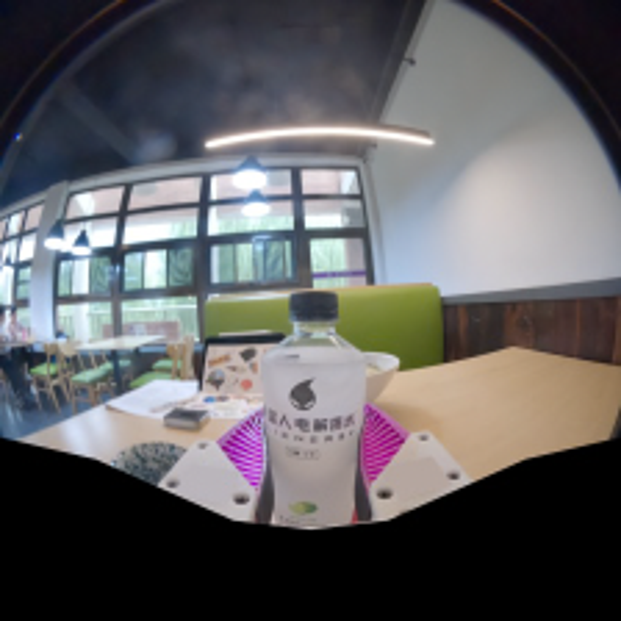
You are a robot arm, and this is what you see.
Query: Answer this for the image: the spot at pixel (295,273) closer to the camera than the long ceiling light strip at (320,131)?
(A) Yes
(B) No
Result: B
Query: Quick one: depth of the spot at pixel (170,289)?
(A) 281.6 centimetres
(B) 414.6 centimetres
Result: A
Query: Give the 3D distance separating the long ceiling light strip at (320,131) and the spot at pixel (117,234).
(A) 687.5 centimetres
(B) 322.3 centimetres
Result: B
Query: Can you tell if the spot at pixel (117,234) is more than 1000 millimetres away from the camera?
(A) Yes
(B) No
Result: A
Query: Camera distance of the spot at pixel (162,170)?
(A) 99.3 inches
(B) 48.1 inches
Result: A
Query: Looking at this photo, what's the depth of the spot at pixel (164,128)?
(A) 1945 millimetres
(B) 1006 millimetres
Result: A
